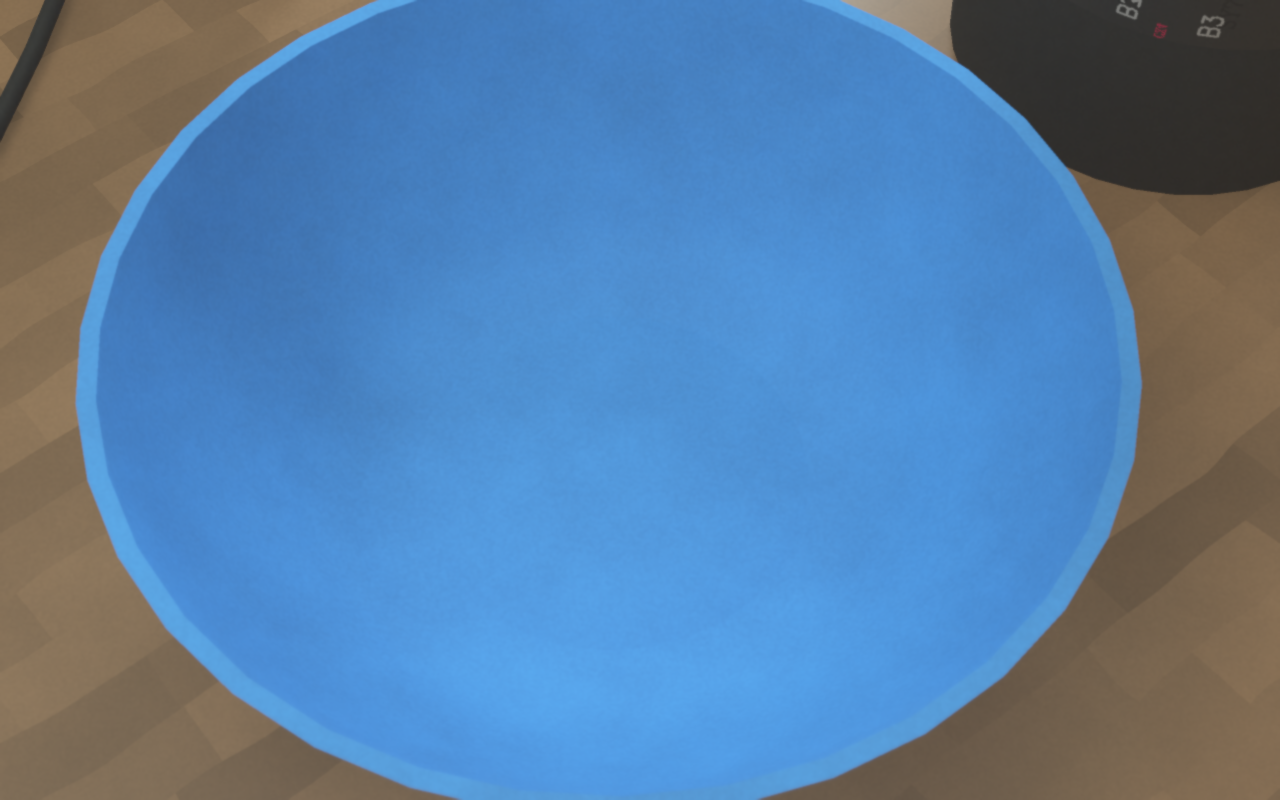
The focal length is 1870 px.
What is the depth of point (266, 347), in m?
0.325
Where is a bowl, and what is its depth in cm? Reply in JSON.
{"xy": [608, 392], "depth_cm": 34.0}
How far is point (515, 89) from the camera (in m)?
0.347
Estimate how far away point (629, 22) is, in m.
0.343
